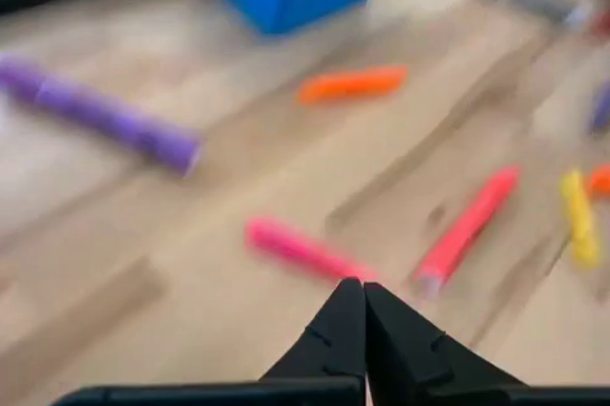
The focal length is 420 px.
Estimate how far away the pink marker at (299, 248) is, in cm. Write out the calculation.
Real span ≈ 8.0 cm
Edges: (245, 226), (371, 278)
Span in the image = √((371 − 245)² + (278 − 226)²) = 136 px
Depth = focal length × real span / span in the image = 420 × 8.0 / 136 = 24.7 cm
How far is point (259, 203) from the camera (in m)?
0.25
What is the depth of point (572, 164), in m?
0.34
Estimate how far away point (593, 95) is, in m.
0.40
